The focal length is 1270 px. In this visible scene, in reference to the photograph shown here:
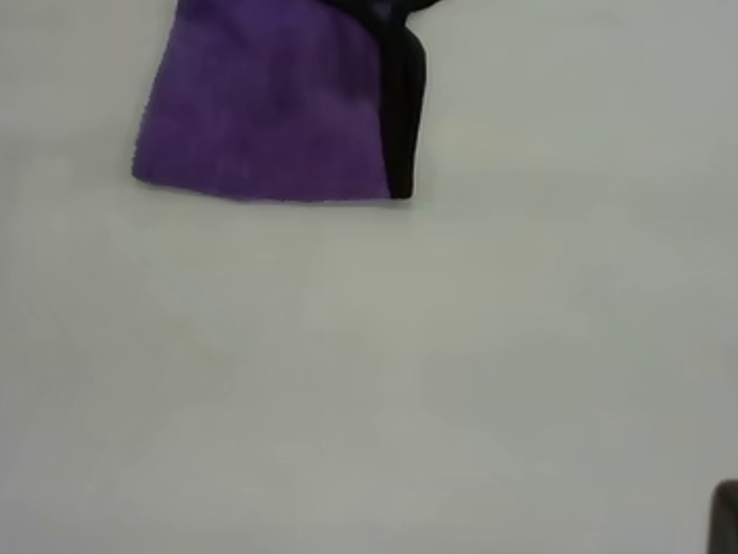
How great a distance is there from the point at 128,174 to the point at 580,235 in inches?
7.63

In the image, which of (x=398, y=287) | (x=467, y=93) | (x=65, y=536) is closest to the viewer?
(x=65, y=536)

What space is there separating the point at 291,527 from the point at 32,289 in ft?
0.480

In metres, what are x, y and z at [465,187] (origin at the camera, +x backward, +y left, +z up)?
(-0.542, -0.041, 0.039)

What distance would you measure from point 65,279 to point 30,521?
10.1 cm

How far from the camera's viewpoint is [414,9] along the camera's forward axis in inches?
23.04

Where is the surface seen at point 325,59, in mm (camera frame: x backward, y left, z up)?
(-558, 19, 96)

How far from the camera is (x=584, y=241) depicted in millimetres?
529

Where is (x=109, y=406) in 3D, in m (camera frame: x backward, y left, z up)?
(-0.494, 0.100, -0.050)

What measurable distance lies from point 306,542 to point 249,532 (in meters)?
0.021

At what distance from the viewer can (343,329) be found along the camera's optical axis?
1.672 ft

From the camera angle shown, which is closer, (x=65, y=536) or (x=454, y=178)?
(x=65, y=536)

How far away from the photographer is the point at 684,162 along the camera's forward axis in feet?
1.797

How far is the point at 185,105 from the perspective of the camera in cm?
54.8

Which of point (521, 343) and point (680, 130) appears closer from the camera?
point (521, 343)

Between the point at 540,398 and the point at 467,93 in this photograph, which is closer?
the point at 540,398

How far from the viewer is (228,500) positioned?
476 mm

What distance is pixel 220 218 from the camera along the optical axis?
1.753 ft

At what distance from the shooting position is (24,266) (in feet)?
1.718

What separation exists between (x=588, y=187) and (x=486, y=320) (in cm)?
7.9

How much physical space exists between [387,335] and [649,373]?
0.104 metres

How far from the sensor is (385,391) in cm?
49.7

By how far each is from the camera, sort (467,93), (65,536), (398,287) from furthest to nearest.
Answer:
(467,93)
(398,287)
(65,536)
